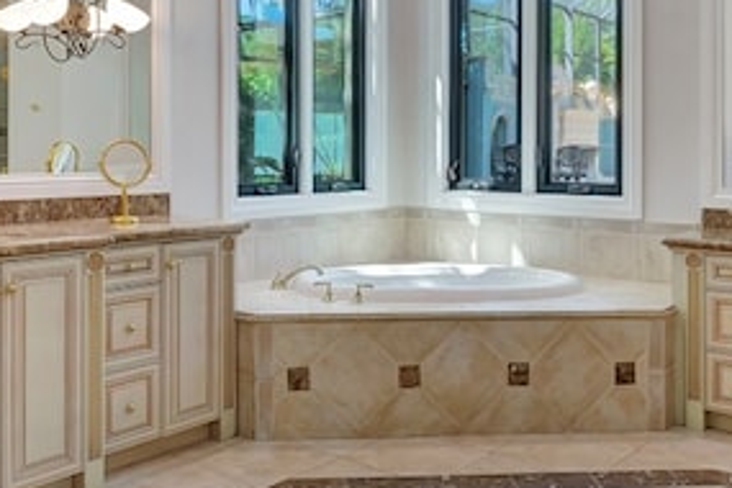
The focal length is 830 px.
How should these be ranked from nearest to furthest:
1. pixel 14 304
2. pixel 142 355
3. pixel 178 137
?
pixel 14 304
pixel 142 355
pixel 178 137

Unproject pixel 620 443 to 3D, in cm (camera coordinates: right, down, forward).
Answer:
(103, 80, 350)

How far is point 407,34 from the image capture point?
4928 millimetres

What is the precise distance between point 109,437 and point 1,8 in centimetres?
169

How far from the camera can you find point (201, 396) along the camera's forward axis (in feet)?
11.0

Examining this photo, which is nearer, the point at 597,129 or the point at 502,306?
the point at 502,306

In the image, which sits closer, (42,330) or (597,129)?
(42,330)

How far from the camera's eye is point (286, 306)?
3548mm

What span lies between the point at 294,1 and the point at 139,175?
1.46 m

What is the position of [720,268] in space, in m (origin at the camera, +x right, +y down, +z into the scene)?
(1.48, 0.09, 3.54)

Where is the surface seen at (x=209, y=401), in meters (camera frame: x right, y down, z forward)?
(-0.64, 0.63, 3.39)

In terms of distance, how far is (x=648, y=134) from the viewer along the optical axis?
4.14 metres

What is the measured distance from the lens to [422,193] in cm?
500

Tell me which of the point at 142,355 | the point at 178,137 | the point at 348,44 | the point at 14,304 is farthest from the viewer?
the point at 348,44

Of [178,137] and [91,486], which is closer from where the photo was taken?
[91,486]

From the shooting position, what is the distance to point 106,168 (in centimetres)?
346

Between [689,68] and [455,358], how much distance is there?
1834mm

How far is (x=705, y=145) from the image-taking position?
3965 mm

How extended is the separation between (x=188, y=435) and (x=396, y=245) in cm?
200

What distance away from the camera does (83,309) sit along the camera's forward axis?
2.83 metres

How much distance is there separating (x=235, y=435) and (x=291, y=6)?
7.49 feet

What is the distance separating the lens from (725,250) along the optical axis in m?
3.50

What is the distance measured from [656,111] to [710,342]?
1.19 meters
